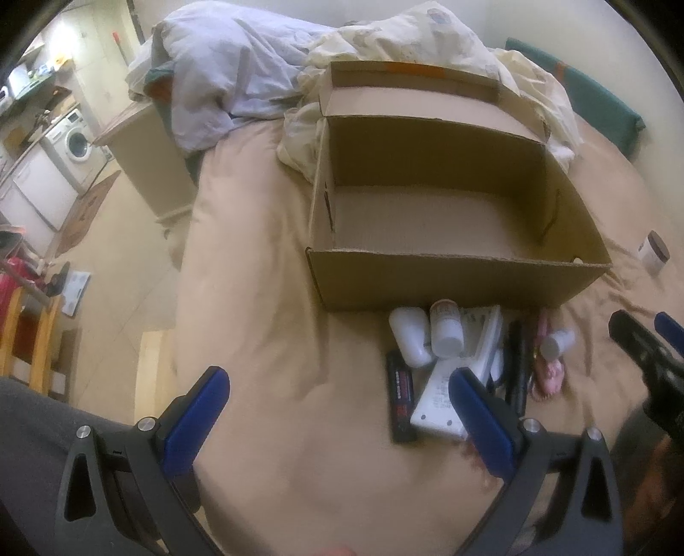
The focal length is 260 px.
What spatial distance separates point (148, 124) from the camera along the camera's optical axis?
0.473 meters

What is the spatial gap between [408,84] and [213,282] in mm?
403

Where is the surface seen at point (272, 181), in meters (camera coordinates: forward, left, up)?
(0.340, 0.093, 0.153)

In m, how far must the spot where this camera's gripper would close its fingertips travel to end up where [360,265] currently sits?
0.065

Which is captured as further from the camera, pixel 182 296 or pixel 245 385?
pixel 182 296

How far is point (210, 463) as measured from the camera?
0.176m

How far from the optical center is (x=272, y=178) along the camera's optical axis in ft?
1.128

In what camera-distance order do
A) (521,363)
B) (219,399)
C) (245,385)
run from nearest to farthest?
(219,399)
(521,363)
(245,385)

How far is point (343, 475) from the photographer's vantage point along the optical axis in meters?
0.171

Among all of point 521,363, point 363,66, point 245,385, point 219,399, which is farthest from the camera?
point 363,66

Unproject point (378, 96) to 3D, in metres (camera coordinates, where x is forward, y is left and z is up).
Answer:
(0.276, -0.052, 0.256)

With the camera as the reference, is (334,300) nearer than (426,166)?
Yes

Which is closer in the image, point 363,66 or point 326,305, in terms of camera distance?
point 326,305

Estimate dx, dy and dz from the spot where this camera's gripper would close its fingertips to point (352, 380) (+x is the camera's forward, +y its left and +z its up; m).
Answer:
(0.079, -0.012, -0.039)

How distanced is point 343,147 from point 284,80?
357 millimetres

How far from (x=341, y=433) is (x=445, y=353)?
0.342 ft

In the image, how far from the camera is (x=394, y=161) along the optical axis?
27.9 centimetres

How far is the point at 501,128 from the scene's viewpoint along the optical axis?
0.226 metres

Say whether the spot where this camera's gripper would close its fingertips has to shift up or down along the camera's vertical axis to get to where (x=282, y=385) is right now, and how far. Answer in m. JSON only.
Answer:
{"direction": "down", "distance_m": 0.045}

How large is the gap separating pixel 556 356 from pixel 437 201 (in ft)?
0.743

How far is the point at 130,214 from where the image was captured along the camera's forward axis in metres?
1.087

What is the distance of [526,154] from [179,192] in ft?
3.042

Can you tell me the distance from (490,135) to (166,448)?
360 millimetres

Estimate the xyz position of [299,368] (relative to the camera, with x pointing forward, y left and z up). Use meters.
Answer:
(0.217, 0.034, -0.067)

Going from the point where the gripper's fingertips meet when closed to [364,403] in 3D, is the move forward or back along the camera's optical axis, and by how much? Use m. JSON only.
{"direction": "forward", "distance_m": 0.069}

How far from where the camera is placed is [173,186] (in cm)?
69.9

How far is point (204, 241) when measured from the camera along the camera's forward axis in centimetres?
30.0
